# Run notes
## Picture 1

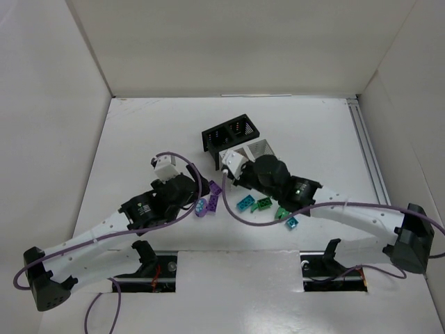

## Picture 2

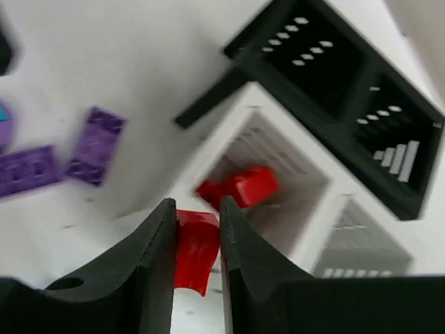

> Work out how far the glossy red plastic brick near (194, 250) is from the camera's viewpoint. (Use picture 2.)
14.0cm
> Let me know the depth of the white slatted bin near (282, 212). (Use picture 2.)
30.4cm
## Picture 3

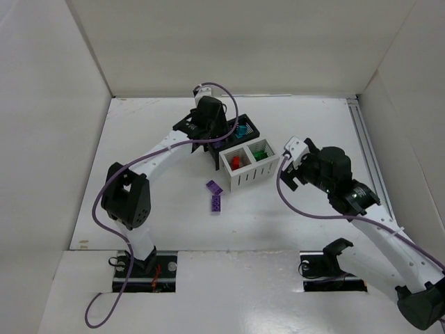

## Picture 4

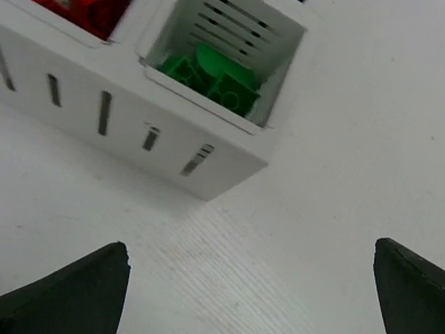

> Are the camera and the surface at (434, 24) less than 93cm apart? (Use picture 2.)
yes
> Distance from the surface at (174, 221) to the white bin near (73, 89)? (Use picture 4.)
13.4cm
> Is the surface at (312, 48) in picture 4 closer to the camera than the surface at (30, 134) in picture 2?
yes
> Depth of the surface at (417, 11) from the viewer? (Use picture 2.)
57.4cm
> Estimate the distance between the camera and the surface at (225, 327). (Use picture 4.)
34.3cm
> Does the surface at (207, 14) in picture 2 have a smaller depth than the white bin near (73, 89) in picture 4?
no
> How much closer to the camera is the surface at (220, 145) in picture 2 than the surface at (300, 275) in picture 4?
12.9cm
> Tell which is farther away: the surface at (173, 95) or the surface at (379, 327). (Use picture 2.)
the surface at (173, 95)
